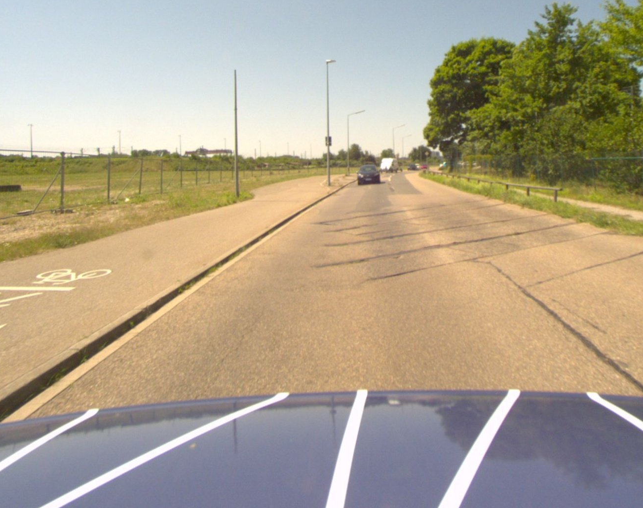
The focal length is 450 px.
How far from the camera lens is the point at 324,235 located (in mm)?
10689

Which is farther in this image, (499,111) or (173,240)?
(499,111)

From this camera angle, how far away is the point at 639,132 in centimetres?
1594

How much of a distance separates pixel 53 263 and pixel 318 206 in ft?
36.3

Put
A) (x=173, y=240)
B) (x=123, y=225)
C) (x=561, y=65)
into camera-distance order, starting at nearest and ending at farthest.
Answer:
(x=173, y=240) < (x=123, y=225) < (x=561, y=65)

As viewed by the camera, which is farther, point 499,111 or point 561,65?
point 499,111

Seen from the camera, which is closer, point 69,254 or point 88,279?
point 88,279

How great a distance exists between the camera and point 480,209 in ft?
48.5

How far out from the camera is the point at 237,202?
59.5 feet

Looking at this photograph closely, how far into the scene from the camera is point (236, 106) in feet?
59.7

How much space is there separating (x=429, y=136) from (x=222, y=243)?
45.0m

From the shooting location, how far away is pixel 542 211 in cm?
1291

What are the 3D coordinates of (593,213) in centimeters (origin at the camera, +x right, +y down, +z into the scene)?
(796, -114, 1245)

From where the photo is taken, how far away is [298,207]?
16641 millimetres

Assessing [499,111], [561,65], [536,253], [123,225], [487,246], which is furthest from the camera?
[499,111]

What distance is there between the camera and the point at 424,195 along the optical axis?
21.6m

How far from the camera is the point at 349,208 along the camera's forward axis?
647 inches

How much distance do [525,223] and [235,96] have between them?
12538 millimetres

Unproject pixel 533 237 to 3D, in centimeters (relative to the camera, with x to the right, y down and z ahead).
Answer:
(450, -34, 923)

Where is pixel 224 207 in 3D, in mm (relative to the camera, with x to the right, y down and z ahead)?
(-3470, -1769, 16872)

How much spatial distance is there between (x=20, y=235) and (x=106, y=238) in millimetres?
2847

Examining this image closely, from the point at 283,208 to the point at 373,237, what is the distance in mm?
6835

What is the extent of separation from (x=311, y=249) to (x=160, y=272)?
285cm
